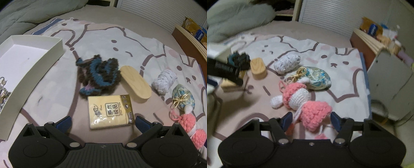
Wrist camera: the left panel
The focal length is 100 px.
Verify: width of the yellow tissue pack at [110, 111] > 3cm? (Y/N) -> Y
Checking: how far is the yellow tissue pack at [110, 111] from my camera right now? Tell me briefly. -> The distance from the camera to the yellow tissue pack at [110, 111] is 14.5cm.
